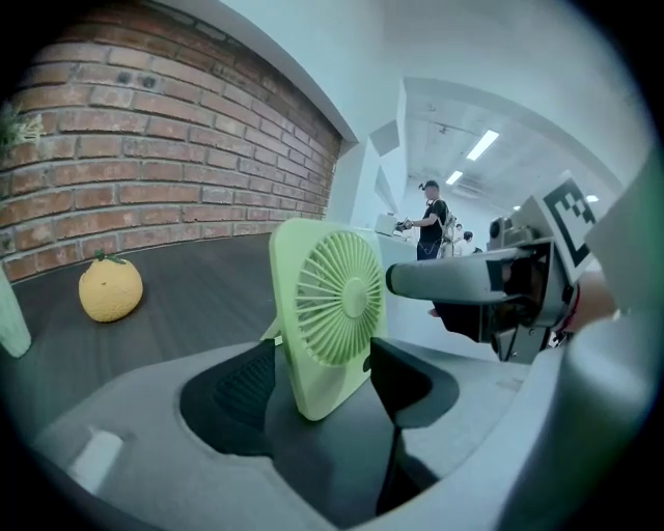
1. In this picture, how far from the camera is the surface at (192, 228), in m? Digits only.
0.39
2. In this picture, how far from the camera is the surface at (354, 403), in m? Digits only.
0.12
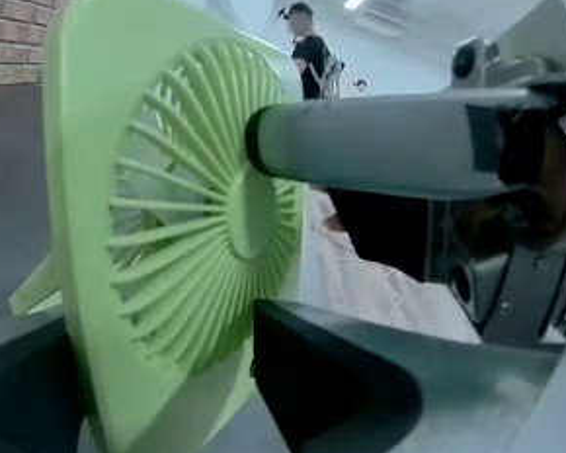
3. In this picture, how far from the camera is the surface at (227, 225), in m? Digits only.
0.09
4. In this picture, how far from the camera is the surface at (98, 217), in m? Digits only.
0.05
